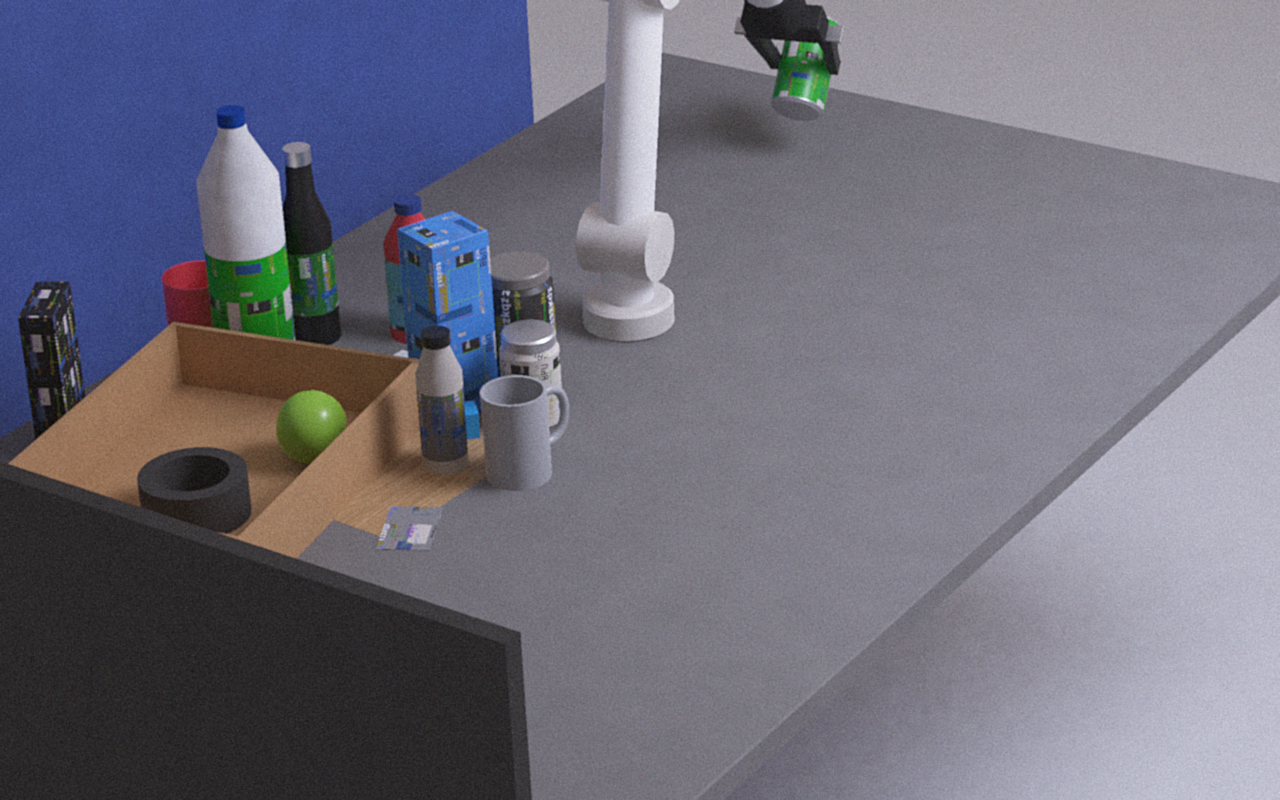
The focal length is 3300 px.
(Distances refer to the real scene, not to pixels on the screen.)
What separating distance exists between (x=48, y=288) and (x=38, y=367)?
0.089 metres

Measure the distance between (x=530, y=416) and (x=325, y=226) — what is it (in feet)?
1.410

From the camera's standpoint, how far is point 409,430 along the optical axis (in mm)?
3481

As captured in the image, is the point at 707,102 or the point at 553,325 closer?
the point at 553,325

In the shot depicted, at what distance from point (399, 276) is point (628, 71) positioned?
34.3cm

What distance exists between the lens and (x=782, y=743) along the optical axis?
2991 millimetres

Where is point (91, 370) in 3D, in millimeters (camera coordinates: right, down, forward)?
(-660, -35, 3969)

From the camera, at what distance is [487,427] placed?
11.022 ft

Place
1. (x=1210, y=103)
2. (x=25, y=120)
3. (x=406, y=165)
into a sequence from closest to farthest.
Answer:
(x=25, y=120)
(x=406, y=165)
(x=1210, y=103)

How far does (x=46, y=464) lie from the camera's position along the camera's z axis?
11.066ft

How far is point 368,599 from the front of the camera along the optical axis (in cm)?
261.1

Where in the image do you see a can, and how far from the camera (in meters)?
(801, 81), 4.035 meters

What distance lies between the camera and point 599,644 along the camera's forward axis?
310.8 centimetres

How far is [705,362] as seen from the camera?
3.617 meters

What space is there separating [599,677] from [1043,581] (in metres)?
1.706

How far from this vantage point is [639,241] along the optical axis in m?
3.614

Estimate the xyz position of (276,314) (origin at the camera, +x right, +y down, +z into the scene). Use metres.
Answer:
(-0.394, -0.093, 3.577)

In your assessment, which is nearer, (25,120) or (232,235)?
(232,235)
